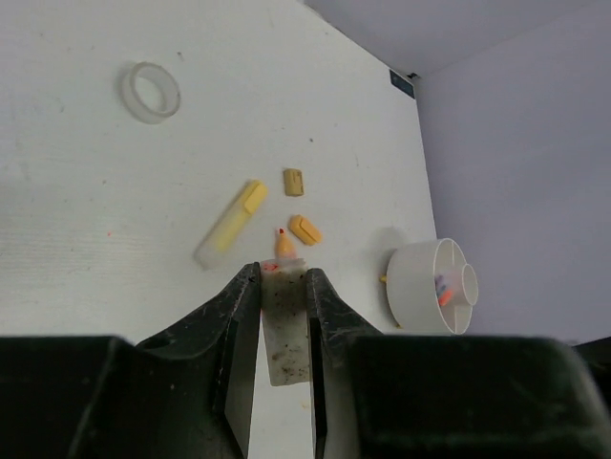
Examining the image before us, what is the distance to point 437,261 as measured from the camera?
0.594m

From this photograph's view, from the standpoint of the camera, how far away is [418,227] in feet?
2.418

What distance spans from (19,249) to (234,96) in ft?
0.888

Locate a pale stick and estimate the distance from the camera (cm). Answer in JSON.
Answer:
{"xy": [284, 331], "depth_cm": 14.7}

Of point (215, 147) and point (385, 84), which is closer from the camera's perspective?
point (215, 147)

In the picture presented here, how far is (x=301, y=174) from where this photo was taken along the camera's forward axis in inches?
18.90

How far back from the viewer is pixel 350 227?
56.5 cm

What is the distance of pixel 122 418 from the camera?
30 millimetres

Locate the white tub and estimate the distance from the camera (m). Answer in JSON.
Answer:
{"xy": [411, 288], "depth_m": 0.549}

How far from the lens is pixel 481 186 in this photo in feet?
2.602

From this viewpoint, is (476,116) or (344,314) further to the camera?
(476,116)

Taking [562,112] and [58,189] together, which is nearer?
[58,189]

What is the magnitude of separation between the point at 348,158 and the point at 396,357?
0.576 m

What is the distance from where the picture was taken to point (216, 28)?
428 mm

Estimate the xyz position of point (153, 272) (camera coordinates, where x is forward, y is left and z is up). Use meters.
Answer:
(0.330, 0.128, -0.034)

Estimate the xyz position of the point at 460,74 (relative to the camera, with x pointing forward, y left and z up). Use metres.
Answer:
(0.825, -0.360, 0.352)

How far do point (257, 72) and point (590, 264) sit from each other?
2.186 feet

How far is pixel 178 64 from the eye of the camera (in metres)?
0.381

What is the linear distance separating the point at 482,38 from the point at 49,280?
0.855m
